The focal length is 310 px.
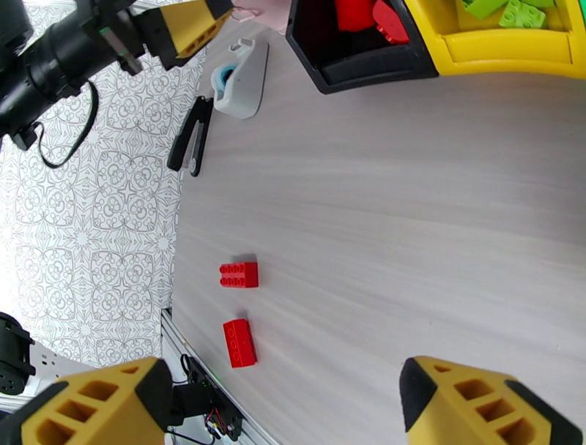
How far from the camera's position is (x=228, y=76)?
390 millimetres

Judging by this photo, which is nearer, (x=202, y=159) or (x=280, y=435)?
(x=280, y=435)

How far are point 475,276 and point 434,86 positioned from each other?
5.79 inches

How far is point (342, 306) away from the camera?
271mm

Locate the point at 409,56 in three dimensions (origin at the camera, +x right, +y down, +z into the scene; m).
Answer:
(0.082, -0.118, 0.179)

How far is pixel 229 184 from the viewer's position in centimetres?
45.3

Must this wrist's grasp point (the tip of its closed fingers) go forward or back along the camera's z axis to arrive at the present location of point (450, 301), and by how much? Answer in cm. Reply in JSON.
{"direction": "forward", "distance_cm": 10.2}

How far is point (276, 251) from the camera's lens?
35.4 cm

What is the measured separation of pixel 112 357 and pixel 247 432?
1.557 feet

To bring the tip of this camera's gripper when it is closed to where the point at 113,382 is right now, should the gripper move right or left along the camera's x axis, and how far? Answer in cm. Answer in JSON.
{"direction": "left", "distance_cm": 5.3}

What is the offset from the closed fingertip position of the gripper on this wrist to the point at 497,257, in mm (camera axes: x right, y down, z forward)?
(133, -28, 78)

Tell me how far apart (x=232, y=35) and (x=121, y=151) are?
35.1cm

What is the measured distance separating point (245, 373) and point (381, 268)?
0.871ft

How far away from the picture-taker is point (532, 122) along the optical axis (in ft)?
0.474

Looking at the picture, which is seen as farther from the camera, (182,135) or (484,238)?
(182,135)

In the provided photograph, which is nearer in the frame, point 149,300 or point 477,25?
point 477,25

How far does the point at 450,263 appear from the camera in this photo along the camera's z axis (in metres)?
0.195

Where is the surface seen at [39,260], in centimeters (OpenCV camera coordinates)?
(-57.3, 8.1, 51.2)

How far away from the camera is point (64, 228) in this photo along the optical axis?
54.4cm

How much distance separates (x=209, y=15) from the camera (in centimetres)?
19.6

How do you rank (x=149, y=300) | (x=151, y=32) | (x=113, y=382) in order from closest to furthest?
(x=113, y=382), (x=151, y=32), (x=149, y=300)

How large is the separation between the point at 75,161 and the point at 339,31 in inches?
23.52

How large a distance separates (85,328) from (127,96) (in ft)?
1.843

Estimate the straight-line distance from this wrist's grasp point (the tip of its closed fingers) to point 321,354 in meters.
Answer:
0.214

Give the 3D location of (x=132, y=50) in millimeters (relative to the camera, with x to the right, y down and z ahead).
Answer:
(-104, -115, 157)

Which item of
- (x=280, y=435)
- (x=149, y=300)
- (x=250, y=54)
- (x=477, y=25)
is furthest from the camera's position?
(x=149, y=300)

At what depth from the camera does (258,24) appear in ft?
1.428
